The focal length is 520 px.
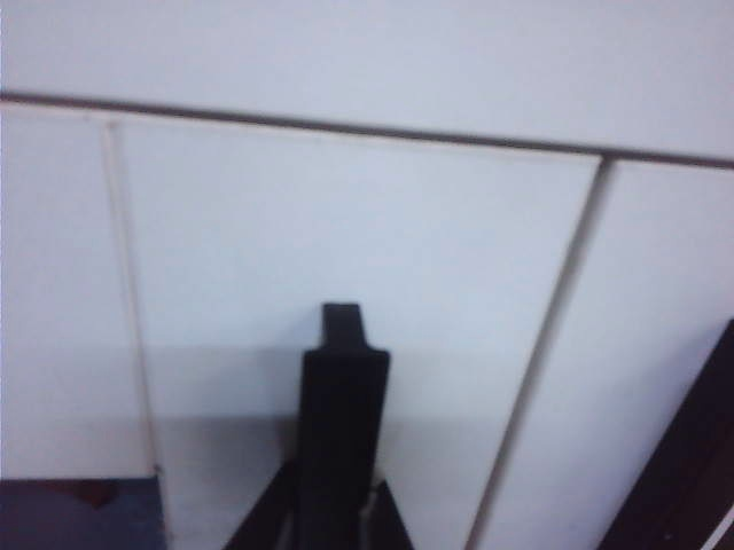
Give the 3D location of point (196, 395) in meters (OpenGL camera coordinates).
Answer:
(-0.029, -0.019, -0.085)

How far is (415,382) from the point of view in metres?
0.091

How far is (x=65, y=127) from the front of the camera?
0.207ft

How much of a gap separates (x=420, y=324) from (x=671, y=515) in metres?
0.065

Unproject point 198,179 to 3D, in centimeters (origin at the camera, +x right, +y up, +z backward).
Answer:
(-2.3, 1.3, -6.8)

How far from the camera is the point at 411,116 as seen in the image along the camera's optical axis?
0.221ft

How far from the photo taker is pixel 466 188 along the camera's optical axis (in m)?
0.074

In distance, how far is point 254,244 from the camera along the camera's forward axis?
0.242 feet

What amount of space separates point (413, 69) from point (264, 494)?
2.70 inches

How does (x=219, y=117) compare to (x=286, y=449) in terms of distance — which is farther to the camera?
(x=286, y=449)

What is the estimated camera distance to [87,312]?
76 millimetres

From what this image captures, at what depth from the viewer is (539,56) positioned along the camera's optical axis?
2.55 inches

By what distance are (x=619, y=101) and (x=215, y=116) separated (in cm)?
5.3

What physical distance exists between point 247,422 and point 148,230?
1.47 inches

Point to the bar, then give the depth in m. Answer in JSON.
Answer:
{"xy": [341, 402], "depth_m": 0.076}

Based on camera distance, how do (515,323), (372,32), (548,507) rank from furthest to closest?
(548,507)
(515,323)
(372,32)

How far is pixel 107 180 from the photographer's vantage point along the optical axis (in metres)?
0.067

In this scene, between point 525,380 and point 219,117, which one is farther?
point 525,380
